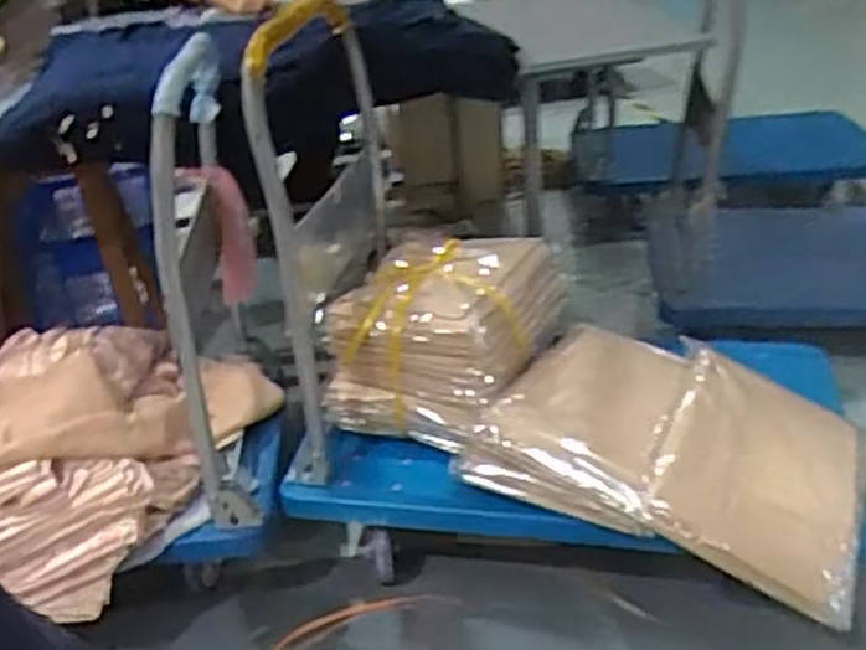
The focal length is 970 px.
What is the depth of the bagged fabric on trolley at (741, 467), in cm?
134.1
